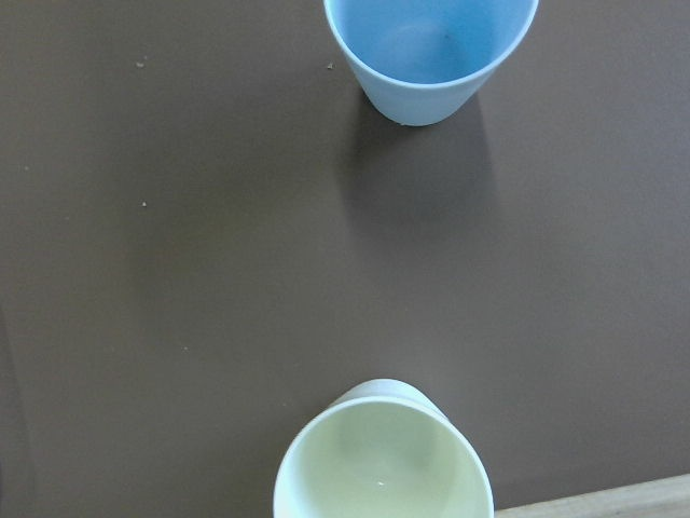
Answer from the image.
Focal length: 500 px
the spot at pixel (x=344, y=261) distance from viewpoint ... 26.0 cm
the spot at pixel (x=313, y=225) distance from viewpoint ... 26.3 cm
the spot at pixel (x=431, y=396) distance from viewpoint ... 25.3 cm
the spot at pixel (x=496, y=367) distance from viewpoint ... 25.1 cm
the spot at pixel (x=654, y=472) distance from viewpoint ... 24.2 cm
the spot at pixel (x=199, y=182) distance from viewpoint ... 26.9 cm
